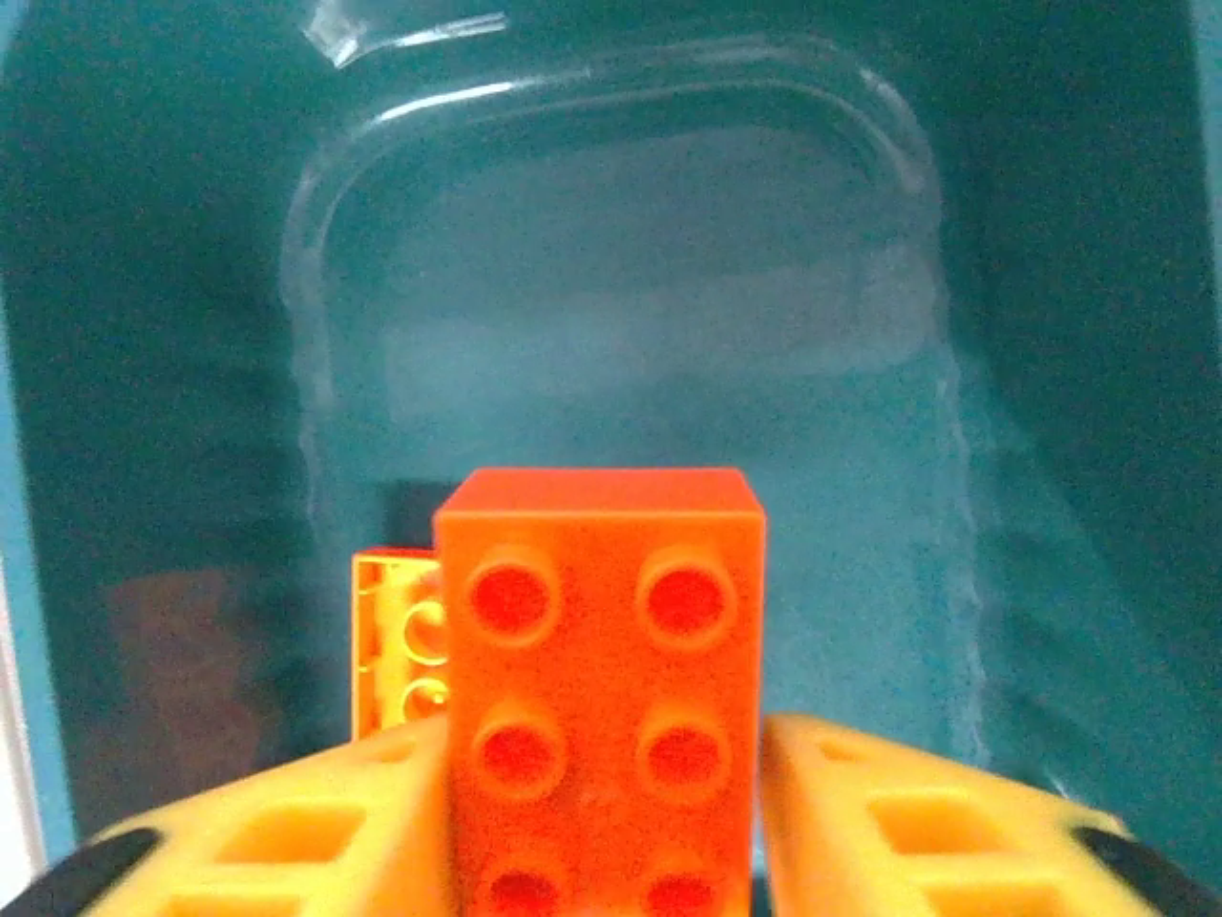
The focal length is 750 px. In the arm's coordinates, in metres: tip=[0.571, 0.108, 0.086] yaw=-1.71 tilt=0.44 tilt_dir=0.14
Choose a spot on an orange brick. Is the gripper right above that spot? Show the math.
Orange brick: pixel (604, 591)
Where the gripper would land: (616, 750)
Error right in the image ≈ 0.002 m
Error up in the image ≈ 0.023 m
Image right, in the arm's axes = (cos(yaw), sin(yaw)) = (cos(-1.71), sin(-1.71)) = (-0.139, -0.990)
Image up, in the arm's axes = (-sin(yaw), cos(yaw)) = (0.990, -0.139)
Move = error right × image right + error up × image up = 0.002 × (-0.139, -0.990) + 0.023 × (0.990, -0.139) = (0.022, -0.005) m
Goal = tip + move = (0.571, 0.108) + (0.022, -0.005) = (0.593, 0.103) m
Distance to move = √(0.022² + (-0.005)²) = 0.023 m
Lined up (within 0.02 m)? 0.023 ≥ 0.02, so no
